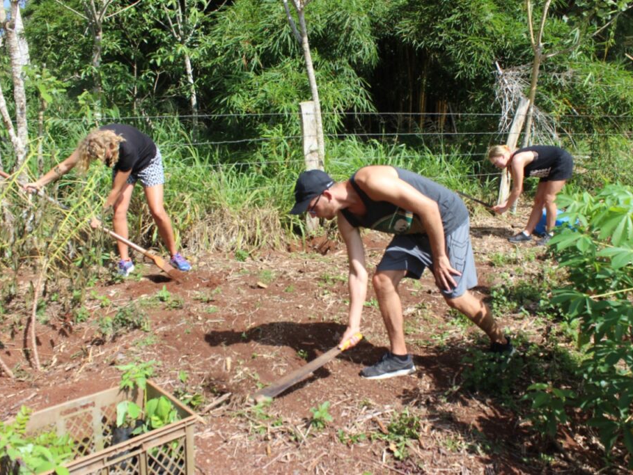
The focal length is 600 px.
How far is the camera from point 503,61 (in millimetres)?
7741

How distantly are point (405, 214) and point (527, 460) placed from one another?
132 centimetres

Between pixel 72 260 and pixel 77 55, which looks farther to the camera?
pixel 77 55

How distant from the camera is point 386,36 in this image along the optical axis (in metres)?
7.95

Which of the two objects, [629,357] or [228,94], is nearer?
[629,357]

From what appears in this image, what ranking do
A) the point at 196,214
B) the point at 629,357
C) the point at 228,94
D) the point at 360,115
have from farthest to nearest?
the point at 360,115, the point at 228,94, the point at 196,214, the point at 629,357

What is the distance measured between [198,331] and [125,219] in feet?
4.90

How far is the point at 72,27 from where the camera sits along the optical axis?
25.1ft

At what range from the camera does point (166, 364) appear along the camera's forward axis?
3463 millimetres

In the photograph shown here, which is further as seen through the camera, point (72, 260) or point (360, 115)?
point (360, 115)

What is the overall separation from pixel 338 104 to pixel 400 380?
4.27 metres

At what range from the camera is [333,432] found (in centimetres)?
294

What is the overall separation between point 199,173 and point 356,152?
1784 millimetres

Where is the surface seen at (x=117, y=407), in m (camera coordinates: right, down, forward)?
(-0.81, 0.69, 2.44)

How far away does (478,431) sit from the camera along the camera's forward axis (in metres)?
2.97

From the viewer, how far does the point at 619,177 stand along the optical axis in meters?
7.47

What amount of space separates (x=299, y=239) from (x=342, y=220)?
2510mm

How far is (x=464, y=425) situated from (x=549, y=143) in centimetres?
509

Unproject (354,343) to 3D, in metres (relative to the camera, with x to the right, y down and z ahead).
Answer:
(0.20, 0.54, 3.06)

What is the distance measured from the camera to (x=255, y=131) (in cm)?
698

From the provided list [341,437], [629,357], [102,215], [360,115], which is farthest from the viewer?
[360,115]

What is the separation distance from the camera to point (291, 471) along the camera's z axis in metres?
2.71

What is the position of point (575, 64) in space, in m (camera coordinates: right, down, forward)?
(3.26, -2.18, 7.45)
